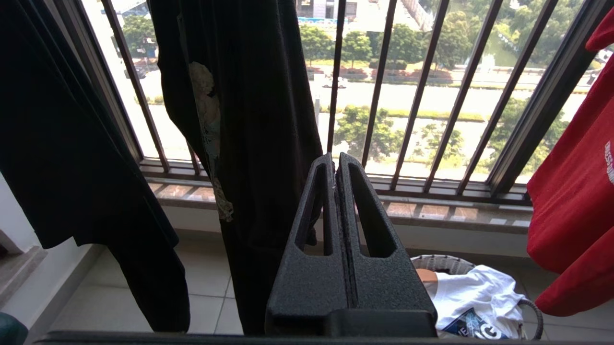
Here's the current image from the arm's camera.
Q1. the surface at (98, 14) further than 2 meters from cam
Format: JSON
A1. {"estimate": false}

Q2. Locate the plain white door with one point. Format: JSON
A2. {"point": null}

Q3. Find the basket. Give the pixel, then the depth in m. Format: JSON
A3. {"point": [442, 262], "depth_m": 1.001}

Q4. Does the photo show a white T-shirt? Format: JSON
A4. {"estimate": true}

